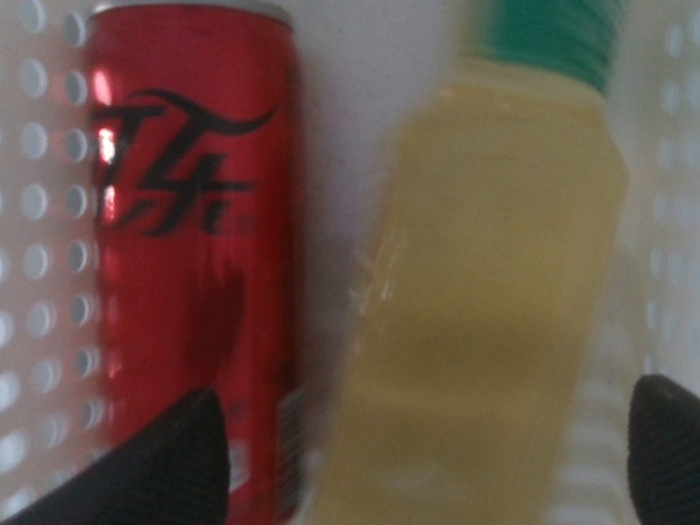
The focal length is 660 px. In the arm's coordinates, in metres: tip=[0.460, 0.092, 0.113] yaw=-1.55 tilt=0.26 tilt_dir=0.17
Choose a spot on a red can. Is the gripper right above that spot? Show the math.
Red can: pixel (196, 250)
Going straight down, the gripper lands at: (430, 360)
Offset right in the image ≈ -0.058 m
Offset up in the image ≈ 0.030 m
Image right, in the arm's axes = (cos(yaw), sin(yaw)) = (cos(-1.55), sin(-1.55)) = (0.021, -1.000)
Image up, in the arm's axes = (-sin(yaw), cos(yaw)) = (1.000, 0.021)
Move = offset right * image right + offset up * image up = -0.058 * (0.021, -1.000) + 0.030 * (1.000, 0.021) = (0.029, 0.059) m
Goal = tip + move = (0.460, 0.092) + (0.029, 0.059) = (0.489, 0.151) m
Length of the move = sqrt(0.029^2 + 0.059^2) = 0.066 m
Lined up (within 0.02 m)? 0.066 >= 0.02, so no
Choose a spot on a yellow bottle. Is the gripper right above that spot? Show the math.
Yellow bottle: pixel (486, 305)
Going straight down, the gripper lands at: (430, 360)
Offset right in the image ≈ 0.014 m
Offset up in the image ≈ 0.014 m
Image right, in the arm's axes = (cos(yaw), sin(yaw)) = (cos(-1.55), sin(-1.55)) = (0.021, -1.000)
Image up, in the arm's axes = (-sin(yaw), cos(yaw)) = (1.000, 0.021)
Move = offset right * image right + offset up * image up = 0.014 * (0.021, -1.000) + 0.014 * (1.000, 0.021) = (0.014, -0.014) m
Goal = tip + move = (0.460, 0.092) + (0.014, -0.014) = (0.474, 0.078) m
Length of the move = sqrt(0.014^2 + (-0.014)^2) = 0.01980 m
Lined up (within 0.02 m)? 0.01980 < 0.02, so yes
